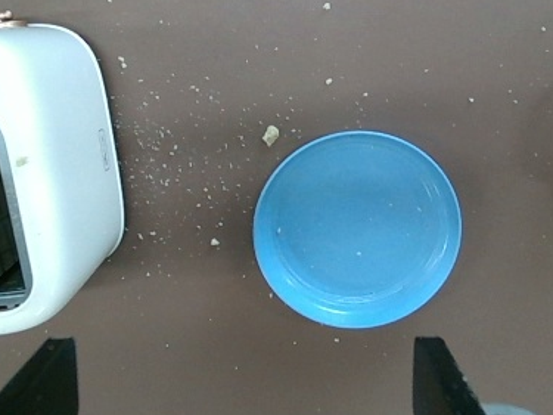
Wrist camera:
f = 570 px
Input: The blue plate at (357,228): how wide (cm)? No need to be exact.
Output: 20cm
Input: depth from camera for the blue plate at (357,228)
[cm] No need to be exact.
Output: 56cm
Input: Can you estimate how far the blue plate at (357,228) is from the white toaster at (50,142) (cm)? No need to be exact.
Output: 30cm
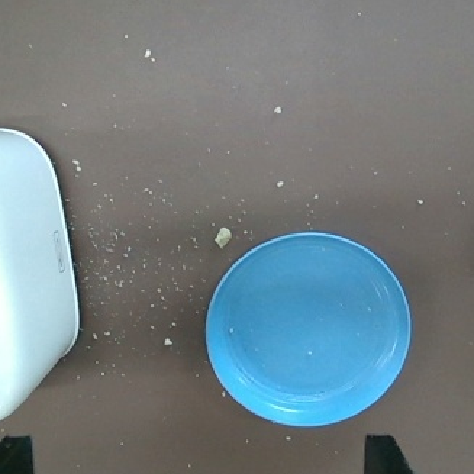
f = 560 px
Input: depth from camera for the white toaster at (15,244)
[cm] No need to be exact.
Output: 42cm
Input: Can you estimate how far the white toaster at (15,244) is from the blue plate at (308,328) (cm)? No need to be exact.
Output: 29cm
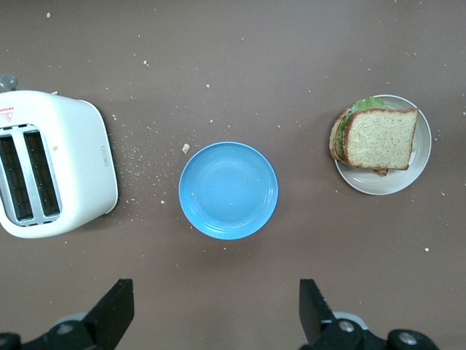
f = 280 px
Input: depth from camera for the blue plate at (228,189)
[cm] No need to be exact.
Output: 58cm
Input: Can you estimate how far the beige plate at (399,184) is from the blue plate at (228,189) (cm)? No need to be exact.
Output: 35cm
